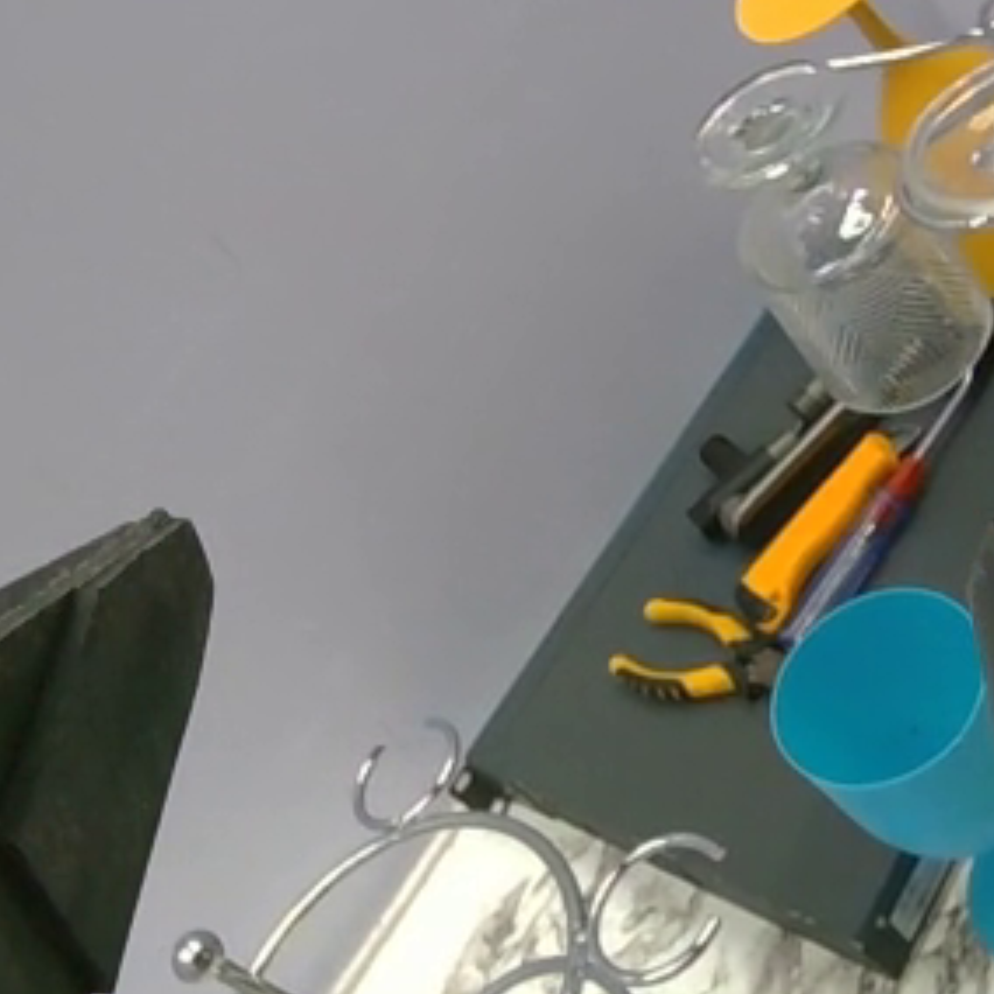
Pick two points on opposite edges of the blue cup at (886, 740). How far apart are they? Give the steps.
Real size: about 9.3 cm
Endpoints: (856, 600), (911, 853)
Size in pixels = sqrt((911 - 856)^2 + (853 - 600)^2) = 259 px
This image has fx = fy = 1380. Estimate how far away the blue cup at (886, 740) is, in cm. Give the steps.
Distance = focal length * real size / size in pixels = 1380 * 9.3 / 259 = 49.6 cm
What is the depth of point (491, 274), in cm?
81.6
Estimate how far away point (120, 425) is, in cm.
68.1
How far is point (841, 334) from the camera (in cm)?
47.0
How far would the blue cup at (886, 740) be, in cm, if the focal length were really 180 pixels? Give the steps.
Distance = focal length * real size / size in pixels = 180 * 9.3 / 259 = 6.5 cm
